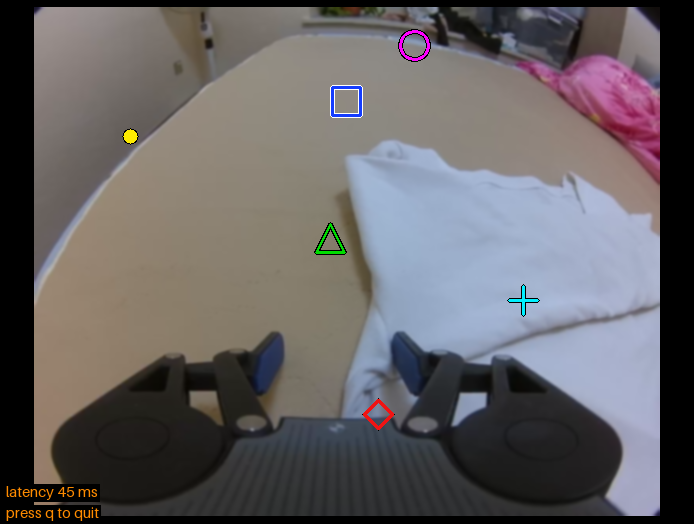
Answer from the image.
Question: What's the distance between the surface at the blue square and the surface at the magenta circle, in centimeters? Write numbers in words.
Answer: Ninety centimetres

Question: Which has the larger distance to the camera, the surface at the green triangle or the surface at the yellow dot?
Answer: The surface at the yellow dot

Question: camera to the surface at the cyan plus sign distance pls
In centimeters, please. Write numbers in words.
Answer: Twenty centimetres

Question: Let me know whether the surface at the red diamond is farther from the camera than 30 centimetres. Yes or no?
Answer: No

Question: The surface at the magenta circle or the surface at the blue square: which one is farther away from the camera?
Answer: The surface at the magenta circle

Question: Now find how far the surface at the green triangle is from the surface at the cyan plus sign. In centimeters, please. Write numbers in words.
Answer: Seventeen centimetres

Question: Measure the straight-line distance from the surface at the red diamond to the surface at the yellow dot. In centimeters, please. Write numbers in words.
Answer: One hundred eighty-nine centimetres

